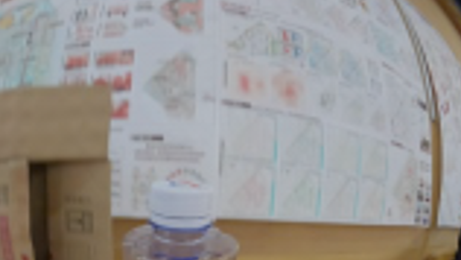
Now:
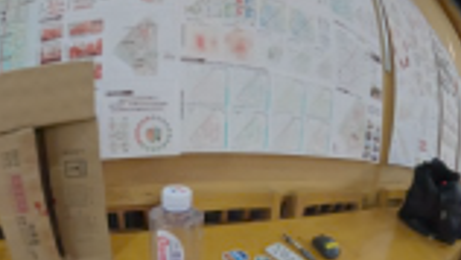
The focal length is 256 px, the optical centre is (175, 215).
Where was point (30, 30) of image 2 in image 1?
[55, 56]
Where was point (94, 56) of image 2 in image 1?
[122, 92]
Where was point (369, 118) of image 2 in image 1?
[420, 175]
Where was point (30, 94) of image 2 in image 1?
[31, 119]
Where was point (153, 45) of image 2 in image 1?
[189, 83]
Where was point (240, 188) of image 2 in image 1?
out of view
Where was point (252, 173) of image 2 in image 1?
[300, 246]
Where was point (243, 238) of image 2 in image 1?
out of view
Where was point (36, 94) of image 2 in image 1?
[38, 120]
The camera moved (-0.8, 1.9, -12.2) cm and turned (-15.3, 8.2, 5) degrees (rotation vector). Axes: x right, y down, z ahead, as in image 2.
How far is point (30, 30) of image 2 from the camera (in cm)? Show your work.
Match in image 1: (55, 56)
Lens distortion: too large to triangulate
Estimated depth: about 41.8 cm
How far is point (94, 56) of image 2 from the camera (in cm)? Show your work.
Match in image 1: (122, 92)
Lens distortion: too large to triangulate
Estimated depth: about 48.9 cm
